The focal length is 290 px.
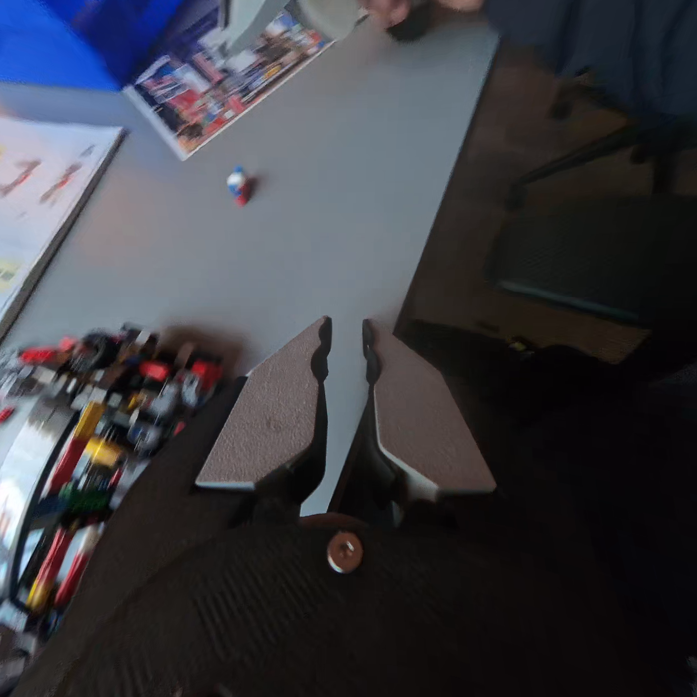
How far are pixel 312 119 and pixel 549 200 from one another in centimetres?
93.7

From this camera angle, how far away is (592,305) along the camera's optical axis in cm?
17.7

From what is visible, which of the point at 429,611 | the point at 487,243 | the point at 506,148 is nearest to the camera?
the point at 429,611

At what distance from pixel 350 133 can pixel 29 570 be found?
0.314 meters

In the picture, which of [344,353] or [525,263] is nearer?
[344,353]

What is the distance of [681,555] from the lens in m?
0.107

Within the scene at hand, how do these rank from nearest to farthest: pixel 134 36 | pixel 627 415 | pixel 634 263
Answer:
pixel 627 415 → pixel 634 263 → pixel 134 36

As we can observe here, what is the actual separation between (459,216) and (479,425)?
101.4cm

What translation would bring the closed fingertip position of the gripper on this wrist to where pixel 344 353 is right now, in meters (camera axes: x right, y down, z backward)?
(-0.002, 0.018, -0.018)

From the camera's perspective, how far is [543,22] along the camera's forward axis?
0.190 metres

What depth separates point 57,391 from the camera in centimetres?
13.4

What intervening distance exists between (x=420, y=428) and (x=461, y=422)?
11 millimetres

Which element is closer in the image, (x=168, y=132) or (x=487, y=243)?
(x=168, y=132)

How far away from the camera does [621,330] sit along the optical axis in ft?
2.527

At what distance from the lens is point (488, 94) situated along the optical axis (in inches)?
40.76

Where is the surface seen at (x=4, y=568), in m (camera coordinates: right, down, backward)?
(-0.139, 0.089, -0.118)

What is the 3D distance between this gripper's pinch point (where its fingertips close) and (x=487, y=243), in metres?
0.904

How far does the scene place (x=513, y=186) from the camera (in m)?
0.877

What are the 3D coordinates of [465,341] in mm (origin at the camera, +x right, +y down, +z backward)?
(100, -6, -251)

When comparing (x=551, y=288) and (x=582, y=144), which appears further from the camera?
(x=582, y=144)

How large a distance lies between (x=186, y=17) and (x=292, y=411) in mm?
456

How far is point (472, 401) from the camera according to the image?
0.740ft

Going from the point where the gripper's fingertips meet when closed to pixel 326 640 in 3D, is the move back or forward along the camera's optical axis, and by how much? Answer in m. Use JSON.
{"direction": "back", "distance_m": 0.111}

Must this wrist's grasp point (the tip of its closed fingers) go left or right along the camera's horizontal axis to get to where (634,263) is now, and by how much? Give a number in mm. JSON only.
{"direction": "right", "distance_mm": 173}

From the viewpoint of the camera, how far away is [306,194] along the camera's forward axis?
0.209 meters

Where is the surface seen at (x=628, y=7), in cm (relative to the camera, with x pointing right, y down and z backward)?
(16.3, -19.8, -17.0)

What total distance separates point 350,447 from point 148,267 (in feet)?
0.652
